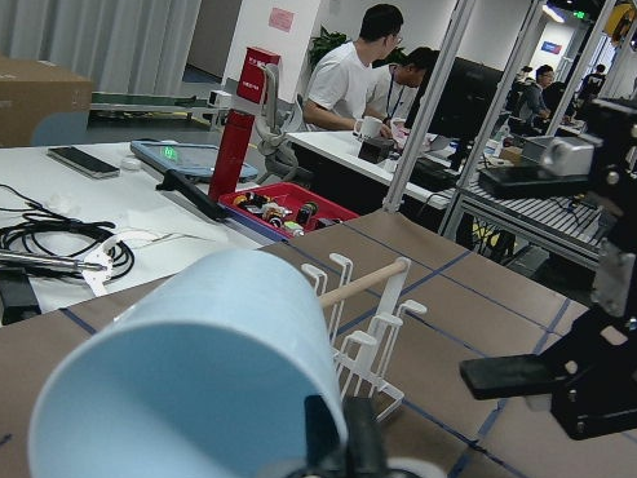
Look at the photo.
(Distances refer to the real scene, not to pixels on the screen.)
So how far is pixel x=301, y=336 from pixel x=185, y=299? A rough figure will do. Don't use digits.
three centimetres

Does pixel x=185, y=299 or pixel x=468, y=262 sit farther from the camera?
pixel x=468, y=262

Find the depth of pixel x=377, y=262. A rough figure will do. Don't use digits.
one hundred seventeen centimetres

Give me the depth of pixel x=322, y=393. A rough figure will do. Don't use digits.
fourteen centimetres

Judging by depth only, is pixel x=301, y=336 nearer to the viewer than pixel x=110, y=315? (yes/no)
yes

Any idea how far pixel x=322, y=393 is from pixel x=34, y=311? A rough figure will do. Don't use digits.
seventy-six centimetres

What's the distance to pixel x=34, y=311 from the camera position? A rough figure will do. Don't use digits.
seventy-nine centimetres

